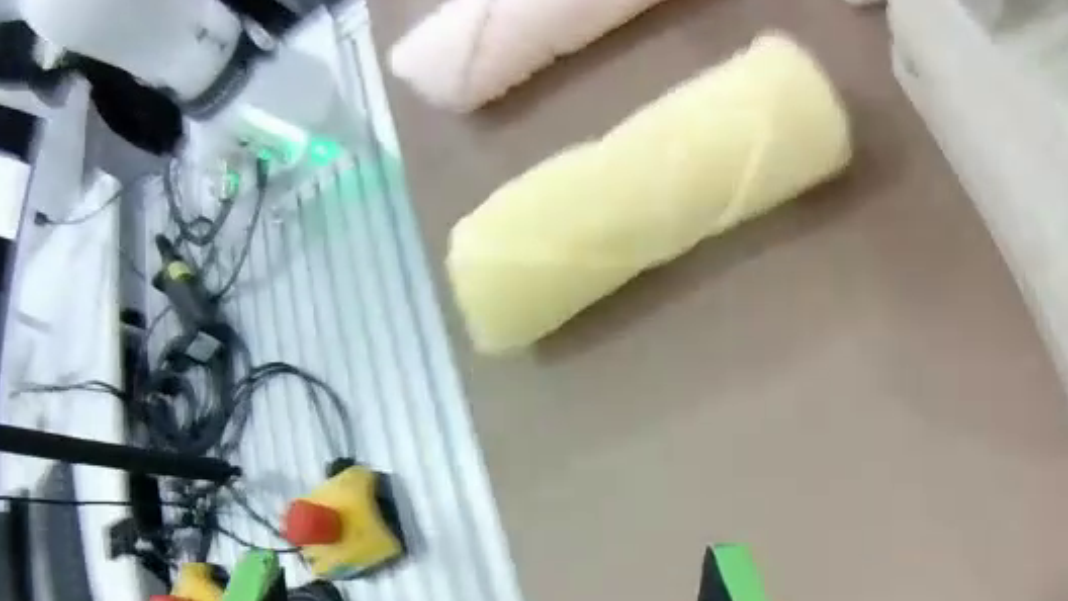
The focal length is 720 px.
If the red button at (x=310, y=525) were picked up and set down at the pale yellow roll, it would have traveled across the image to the right.
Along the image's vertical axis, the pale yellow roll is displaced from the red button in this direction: up.
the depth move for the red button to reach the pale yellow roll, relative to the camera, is closer
